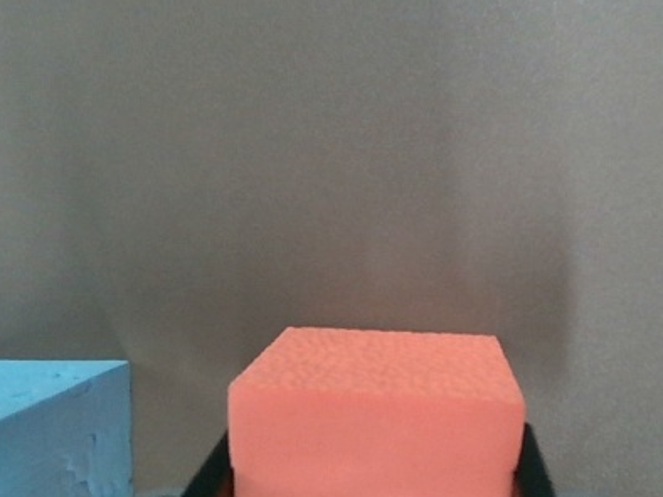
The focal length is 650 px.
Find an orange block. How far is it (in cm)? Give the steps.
Location: (376, 438)
Edge pixels: (236, 478), (510, 478)
Size in the image = 510 - 236 = 274 px
Real size ~ 5.4 cm
Distance from the camera = focal length * real size / size in the image = 650 * 5.4 / 274 = 12.8 cm
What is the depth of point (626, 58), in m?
0.182
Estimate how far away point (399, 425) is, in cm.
12.6
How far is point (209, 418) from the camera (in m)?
0.191
